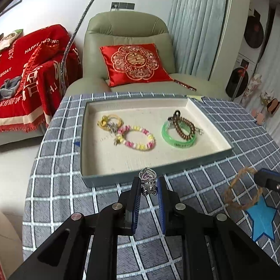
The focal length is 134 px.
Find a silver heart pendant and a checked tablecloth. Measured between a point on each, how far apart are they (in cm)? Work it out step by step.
Silver heart pendant: at (147, 181), depth: about 12.0 cm
Checked tablecloth: at (65, 193), depth: about 17.1 cm
Offset in the image plane: about 13.7 cm
Depth offset = 17.1 - 12.0 = 5.1 cm
Straight-line distance = sqrt(offset in the image plane^2 + depth offset^2) = sqrt(13.7^2 + 5.1^2) = 14.6 cm
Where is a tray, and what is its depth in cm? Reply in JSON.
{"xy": [113, 179], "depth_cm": 18.1}
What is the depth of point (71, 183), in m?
0.186
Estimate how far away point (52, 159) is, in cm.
20.5
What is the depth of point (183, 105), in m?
0.388
